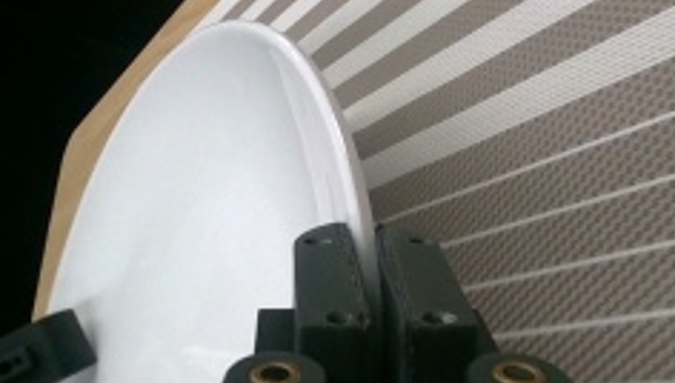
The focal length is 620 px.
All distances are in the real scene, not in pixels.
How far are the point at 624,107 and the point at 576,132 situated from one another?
1.1cm

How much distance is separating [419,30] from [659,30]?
0.250ft

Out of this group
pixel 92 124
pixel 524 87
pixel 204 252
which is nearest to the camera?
pixel 524 87

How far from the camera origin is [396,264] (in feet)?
0.292

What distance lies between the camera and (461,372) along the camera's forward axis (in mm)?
74

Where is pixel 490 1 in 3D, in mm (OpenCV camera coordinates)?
(41, -51, 174)

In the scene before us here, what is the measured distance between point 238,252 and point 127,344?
0.219 ft

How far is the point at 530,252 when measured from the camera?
0.141 meters

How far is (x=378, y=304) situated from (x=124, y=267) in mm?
173

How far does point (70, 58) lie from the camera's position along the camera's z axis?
1.178m

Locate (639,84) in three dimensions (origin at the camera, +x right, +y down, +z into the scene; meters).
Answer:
(0.062, -0.022, 0.133)

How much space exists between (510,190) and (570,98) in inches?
0.96

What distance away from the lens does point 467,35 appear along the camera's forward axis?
17.7 cm

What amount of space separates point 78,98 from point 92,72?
57 mm

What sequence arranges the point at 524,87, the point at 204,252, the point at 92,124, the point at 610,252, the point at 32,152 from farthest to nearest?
the point at 32,152, the point at 92,124, the point at 204,252, the point at 524,87, the point at 610,252

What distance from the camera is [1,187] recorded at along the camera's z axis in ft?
3.597

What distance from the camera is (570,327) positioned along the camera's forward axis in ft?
0.420

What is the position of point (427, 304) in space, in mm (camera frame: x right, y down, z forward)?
(11, 14, 78)

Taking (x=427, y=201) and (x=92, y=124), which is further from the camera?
(x=92, y=124)

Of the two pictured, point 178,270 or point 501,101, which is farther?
point 178,270

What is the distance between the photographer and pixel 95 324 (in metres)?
0.236

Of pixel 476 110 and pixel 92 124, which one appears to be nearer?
pixel 476 110

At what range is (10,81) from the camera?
3.667 feet
